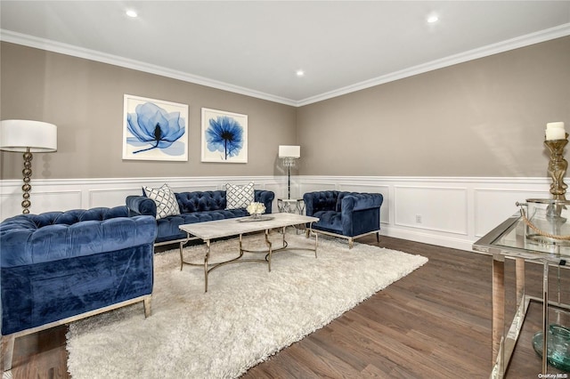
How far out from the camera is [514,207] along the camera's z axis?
133 inches

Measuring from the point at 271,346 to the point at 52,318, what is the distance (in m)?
1.31

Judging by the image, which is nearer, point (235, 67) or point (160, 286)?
point (160, 286)

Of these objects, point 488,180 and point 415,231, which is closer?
point 488,180

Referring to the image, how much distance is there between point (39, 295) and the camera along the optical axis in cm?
157

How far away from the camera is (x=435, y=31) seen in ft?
10.3

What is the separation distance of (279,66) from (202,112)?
1.56 meters

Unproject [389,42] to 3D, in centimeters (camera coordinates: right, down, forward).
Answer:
(130, -184, 340)

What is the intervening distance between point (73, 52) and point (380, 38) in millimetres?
3940

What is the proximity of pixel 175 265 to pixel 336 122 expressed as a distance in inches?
153

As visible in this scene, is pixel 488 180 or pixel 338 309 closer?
pixel 338 309

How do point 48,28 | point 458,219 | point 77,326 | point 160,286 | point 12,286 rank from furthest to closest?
point 458,219 → point 48,28 → point 160,286 → point 77,326 → point 12,286

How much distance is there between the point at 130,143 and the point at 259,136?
2.37 meters

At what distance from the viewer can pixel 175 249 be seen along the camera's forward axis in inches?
147

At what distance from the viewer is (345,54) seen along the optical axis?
12.3ft

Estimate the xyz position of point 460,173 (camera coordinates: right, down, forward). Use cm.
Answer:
(246, -23, 380)

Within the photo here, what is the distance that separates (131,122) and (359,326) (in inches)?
158

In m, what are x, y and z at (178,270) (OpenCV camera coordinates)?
(-1.14, 0.87, 2.93)

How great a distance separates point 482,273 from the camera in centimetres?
285

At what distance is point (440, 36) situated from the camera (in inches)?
128

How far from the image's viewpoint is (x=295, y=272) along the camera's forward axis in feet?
9.24

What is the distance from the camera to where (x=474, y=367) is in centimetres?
147

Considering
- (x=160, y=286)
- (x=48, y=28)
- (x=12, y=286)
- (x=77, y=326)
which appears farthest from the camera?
(x=48, y=28)
